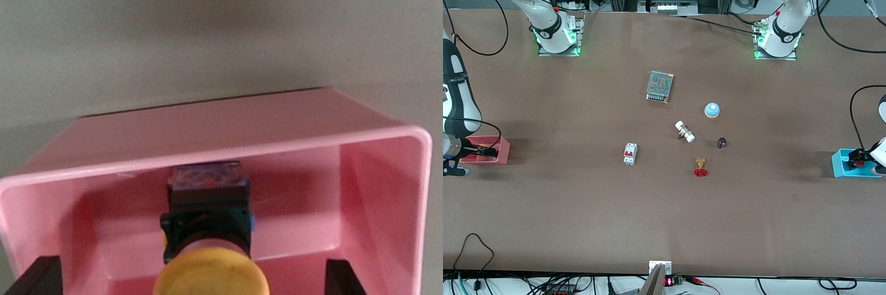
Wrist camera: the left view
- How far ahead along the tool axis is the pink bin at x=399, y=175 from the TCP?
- 0.006 m
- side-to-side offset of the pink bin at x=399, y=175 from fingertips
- right: 0.075 m
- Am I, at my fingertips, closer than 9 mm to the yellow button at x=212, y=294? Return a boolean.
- false
